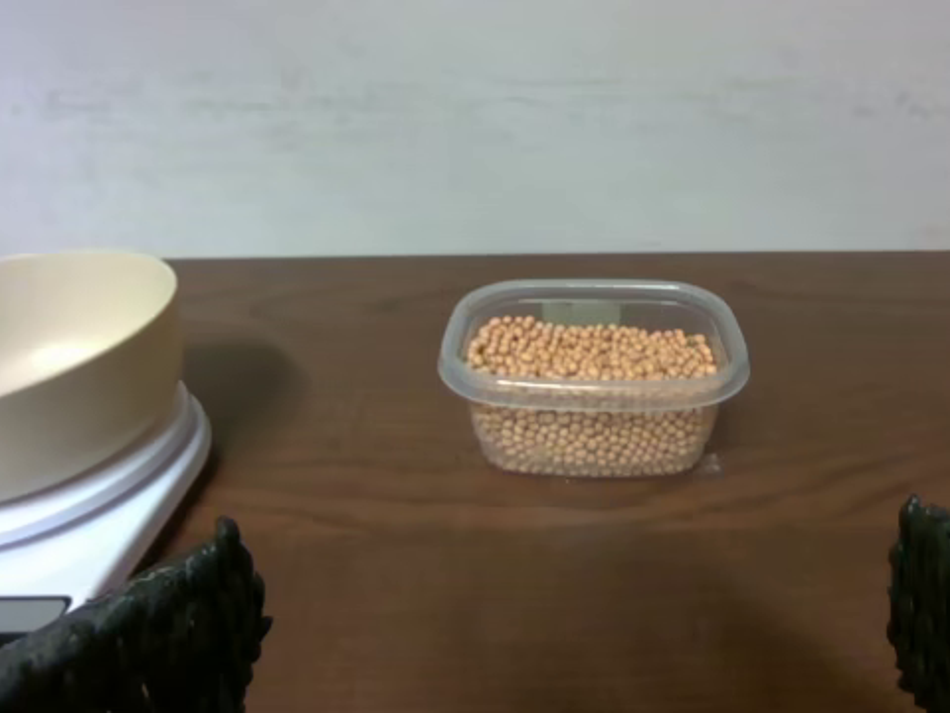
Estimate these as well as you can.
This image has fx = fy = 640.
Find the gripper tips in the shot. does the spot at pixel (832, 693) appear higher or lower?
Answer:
lower
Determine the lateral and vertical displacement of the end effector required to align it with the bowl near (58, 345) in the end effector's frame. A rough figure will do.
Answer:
left: 29 centimeters and down: 8 centimeters
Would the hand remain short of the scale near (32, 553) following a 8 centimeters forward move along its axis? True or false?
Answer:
true
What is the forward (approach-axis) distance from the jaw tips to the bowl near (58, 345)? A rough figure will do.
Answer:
26 centimeters
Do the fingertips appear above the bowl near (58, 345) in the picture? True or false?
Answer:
false
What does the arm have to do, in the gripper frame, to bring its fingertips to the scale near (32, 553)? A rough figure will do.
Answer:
left: 23 centimeters, down: 12 centimeters and forward: 14 centimeters
